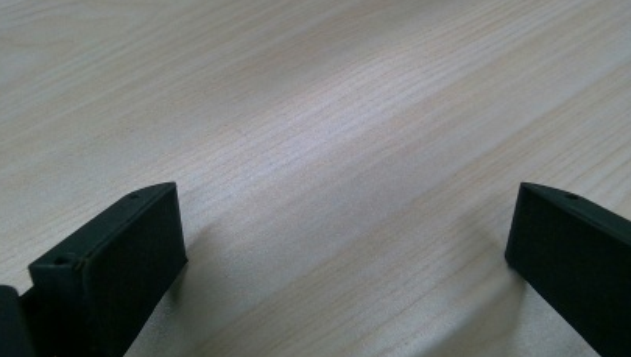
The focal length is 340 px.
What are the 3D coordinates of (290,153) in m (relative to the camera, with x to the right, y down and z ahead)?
(-0.009, -0.009, 0.116)

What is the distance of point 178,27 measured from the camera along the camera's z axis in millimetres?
142

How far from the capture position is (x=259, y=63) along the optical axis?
0.134 meters

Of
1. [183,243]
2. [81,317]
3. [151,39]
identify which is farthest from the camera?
[151,39]

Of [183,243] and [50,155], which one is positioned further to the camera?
[50,155]

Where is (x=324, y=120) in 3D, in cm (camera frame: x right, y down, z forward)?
(0.3, -2.1, 12.2)

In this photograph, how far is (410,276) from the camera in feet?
0.326

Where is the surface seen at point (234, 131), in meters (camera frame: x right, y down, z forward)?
(-0.029, -0.017, 0.120)

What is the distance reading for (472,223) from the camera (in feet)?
0.348

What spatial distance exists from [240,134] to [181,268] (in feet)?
0.159

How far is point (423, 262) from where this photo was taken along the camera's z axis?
101mm

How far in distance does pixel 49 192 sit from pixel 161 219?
6.1 centimetres

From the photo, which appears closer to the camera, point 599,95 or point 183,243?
point 183,243

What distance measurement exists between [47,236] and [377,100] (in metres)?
0.119

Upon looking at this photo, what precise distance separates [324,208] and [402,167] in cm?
3.0

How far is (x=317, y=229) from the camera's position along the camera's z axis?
105 millimetres

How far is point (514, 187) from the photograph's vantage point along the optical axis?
0.111 metres

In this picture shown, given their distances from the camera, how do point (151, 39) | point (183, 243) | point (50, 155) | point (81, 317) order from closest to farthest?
point (81, 317) < point (183, 243) < point (50, 155) < point (151, 39)

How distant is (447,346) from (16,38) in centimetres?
19.7

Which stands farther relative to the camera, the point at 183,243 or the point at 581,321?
the point at 183,243

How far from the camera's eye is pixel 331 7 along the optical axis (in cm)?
14.7

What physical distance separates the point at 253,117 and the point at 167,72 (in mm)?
41

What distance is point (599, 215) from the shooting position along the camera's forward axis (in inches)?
2.64
